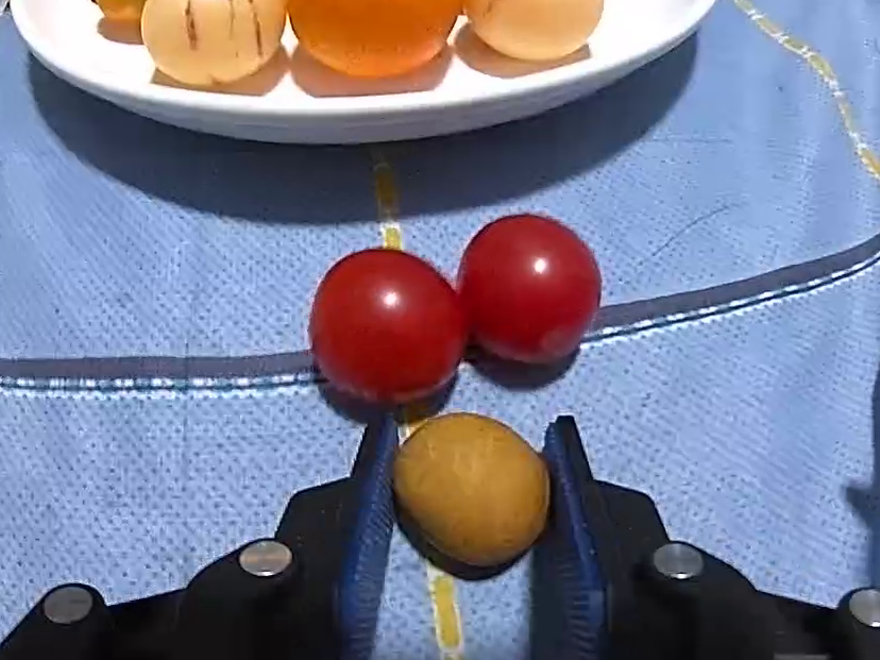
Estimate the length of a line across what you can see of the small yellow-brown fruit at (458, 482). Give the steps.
Actual span ≈ 2.9 cm
Opposite edges: (410, 434), (528, 552)
Span in the image = √((528 − 410)² + (552 − 434)²) = 167 px
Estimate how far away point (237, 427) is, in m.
0.13
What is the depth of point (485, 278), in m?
0.13
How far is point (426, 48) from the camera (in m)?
0.17
